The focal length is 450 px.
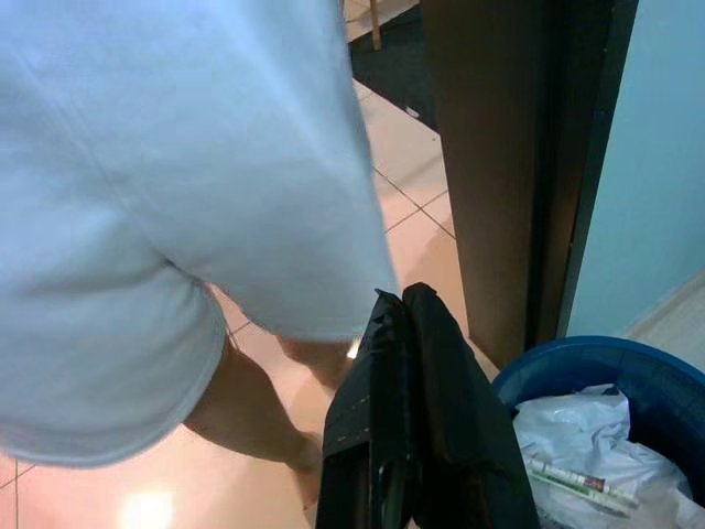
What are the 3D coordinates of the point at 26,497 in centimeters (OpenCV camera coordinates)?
(-65.7, 46.9, 88.8)

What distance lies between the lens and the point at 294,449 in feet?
2.406

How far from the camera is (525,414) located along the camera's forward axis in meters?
0.610

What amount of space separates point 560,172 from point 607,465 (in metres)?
0.409

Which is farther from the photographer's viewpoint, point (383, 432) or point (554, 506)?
point (554, 506)

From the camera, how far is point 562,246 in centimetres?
46.9

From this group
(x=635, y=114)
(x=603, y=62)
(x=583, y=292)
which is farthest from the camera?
(x=583, y=292)

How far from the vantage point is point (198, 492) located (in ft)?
2.724

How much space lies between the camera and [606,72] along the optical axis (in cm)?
30.4

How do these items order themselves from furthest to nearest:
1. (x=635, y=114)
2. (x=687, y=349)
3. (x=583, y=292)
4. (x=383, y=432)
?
1. (x=687, y=349)
2. (x=583, y=292)
3. (x=635, y=114)
4. (x=383, y=432)

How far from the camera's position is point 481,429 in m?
0.065

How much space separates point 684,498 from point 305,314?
510 millimetres

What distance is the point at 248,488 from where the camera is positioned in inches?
32.20

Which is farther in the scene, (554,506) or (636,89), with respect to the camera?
(554,506)

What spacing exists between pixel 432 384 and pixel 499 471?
0.050 feet

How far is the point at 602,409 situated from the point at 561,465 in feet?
0.302

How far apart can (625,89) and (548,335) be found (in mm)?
353

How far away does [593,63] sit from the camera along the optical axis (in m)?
0.303

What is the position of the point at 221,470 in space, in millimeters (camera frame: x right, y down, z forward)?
(-255, 393, 844)

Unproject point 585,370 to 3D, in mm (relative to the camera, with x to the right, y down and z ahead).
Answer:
(300, 143, 588)

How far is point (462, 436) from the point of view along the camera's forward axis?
0.063 metres

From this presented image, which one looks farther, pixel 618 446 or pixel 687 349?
pixel 687 349

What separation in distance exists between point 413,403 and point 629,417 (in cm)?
66.3
